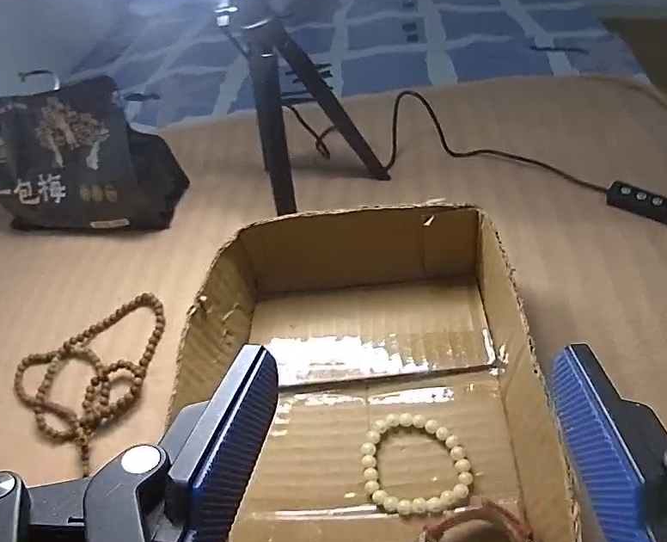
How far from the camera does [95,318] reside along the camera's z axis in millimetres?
405

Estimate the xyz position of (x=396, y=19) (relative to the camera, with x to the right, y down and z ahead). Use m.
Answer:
(0.093, -0.403, 0.778)

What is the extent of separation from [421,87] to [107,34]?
88.6 cm

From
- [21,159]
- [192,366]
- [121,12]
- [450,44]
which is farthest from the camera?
[121,12]

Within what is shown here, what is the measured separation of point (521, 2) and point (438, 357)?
726 mm

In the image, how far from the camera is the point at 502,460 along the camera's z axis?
0.850 ft

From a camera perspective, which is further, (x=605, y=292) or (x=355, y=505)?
(x=605, y=292)

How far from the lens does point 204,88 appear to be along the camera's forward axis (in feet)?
2.31

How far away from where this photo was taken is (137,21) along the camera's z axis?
3.533ft

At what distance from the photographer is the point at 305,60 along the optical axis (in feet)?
1.25

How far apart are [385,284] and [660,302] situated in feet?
0.62

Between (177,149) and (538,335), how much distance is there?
43.5 cm

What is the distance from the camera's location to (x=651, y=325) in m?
0.29

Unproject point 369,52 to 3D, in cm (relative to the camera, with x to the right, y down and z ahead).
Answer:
(4.5, -30.6, 69.8)

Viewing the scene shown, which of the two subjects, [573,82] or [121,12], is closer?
[573,82]

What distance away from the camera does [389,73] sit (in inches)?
24.77

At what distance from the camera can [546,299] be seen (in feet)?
1.08

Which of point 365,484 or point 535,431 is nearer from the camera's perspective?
point 535,431

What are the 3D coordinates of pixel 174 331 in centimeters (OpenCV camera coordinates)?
(-11.8, 4.6, 37.9)

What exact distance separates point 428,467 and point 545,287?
5.96 inches

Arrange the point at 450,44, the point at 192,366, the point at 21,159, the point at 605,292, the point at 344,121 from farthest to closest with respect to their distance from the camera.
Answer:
the point at 450,44 → the point at 21,159 → the point at 344,121 → the point at 605,292 → the point at 192,366

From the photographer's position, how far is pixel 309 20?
2.773ft

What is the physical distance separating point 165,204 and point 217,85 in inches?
11.63
